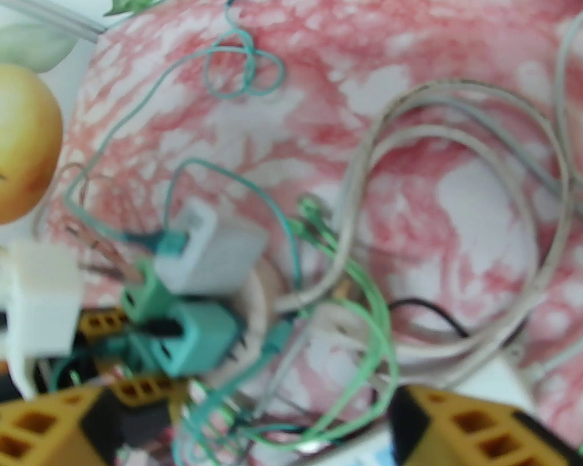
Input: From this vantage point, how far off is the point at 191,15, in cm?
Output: around 35.1 cm
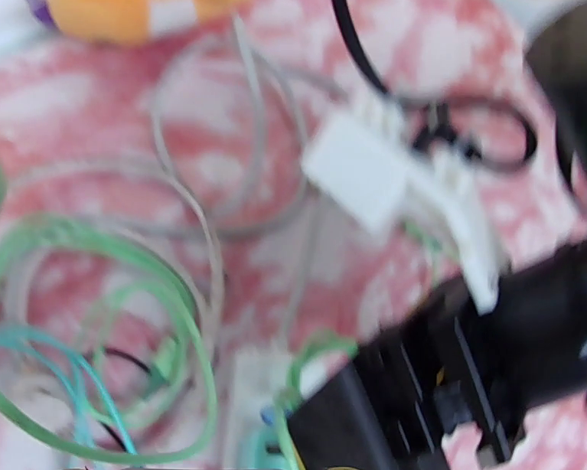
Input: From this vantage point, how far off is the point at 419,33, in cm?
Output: around 48.6 cm
